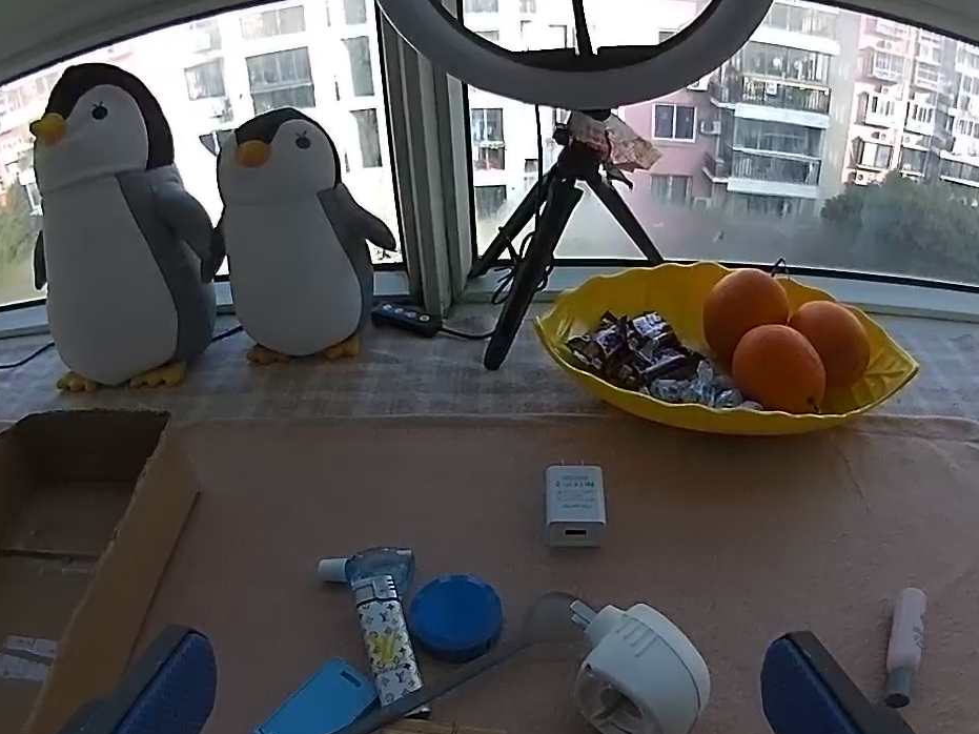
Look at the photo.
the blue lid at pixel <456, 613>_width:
49 millimeters
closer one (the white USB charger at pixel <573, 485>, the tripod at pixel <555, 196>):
the white USB charger
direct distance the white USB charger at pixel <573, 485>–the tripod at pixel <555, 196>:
229 millimeters
